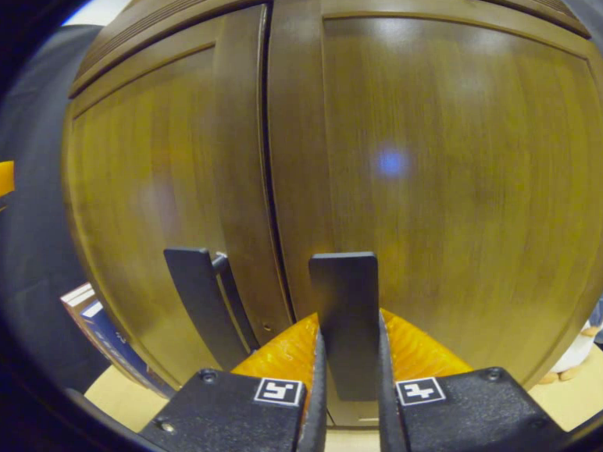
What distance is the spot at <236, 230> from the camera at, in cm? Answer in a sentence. The range from the camera to the spot at <236, 230> is 15.1 cm.
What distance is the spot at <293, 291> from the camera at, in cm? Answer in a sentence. The range from the camera to the spot at <293, 291> is 15.9 cm.
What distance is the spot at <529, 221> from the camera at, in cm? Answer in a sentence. The range from the camera to the spot at <529, 221> is 11.0 cm.
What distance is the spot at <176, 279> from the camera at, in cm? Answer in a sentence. The range from the camera to the spot at <176, 279> is 13.1 cm.
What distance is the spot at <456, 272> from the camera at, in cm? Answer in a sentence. The range from the camera to the spot at <456, 272> is 13.3 cm.
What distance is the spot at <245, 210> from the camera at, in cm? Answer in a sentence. The range from the camera to the spot at <245, 210> is 14.5 cm.
